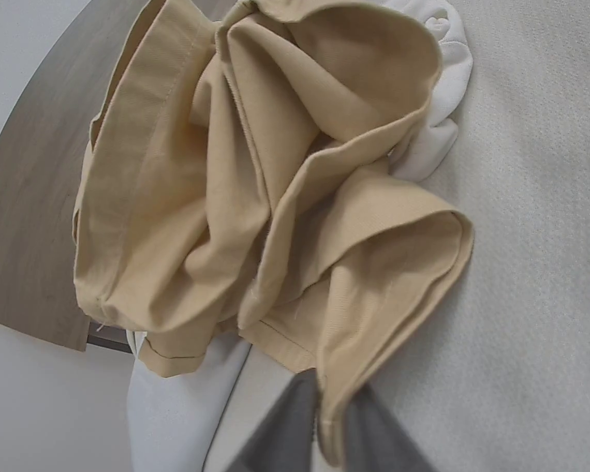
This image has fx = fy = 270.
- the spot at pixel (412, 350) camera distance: 0.08 m
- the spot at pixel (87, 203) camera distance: 0.09 m
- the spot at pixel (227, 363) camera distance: 0.15 m
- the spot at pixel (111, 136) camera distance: 0.09 m
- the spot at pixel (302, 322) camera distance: 0.11 m
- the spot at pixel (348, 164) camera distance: 0.09 m
